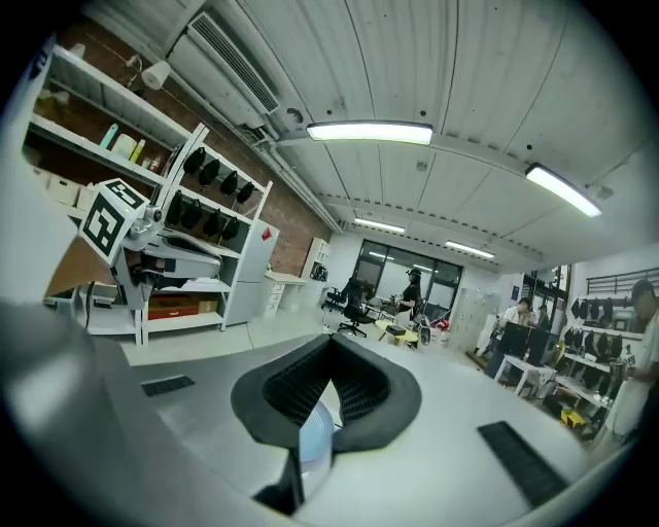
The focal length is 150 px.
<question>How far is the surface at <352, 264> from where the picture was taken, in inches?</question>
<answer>208.6 in</answer>
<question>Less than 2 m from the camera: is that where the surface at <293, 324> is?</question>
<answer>nope</answer>
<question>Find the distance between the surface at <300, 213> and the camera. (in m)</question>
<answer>3.711 m</answer>
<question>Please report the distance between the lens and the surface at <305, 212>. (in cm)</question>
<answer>389.6 cm</answer>
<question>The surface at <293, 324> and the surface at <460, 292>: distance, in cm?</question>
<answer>468.8 cm</answer>
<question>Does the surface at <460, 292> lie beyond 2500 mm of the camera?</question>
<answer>yep</answer>
